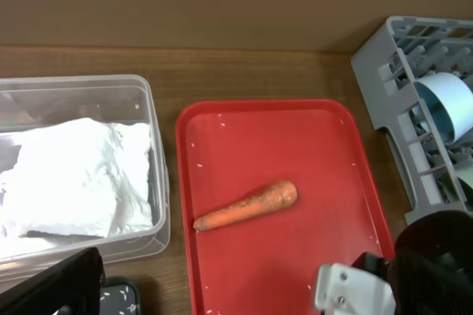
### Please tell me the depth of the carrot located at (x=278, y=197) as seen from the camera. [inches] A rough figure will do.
Looks like 16 inches.

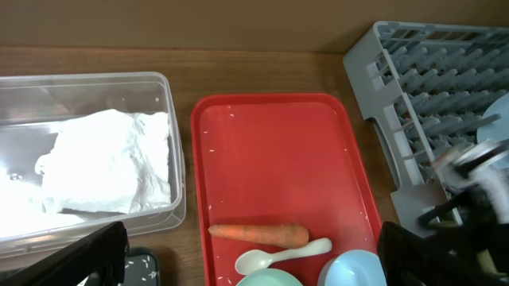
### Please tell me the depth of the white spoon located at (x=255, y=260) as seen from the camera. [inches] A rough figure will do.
Looks like 15 inches.

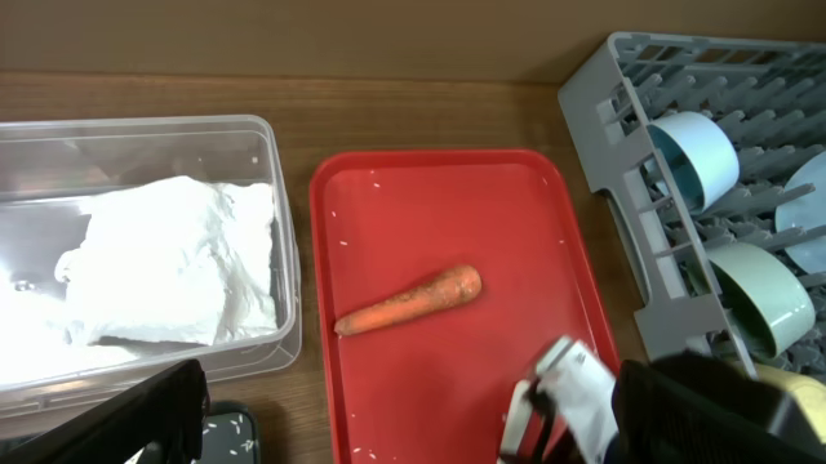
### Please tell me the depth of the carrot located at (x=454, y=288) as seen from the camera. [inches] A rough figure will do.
Looks like 16 inches.

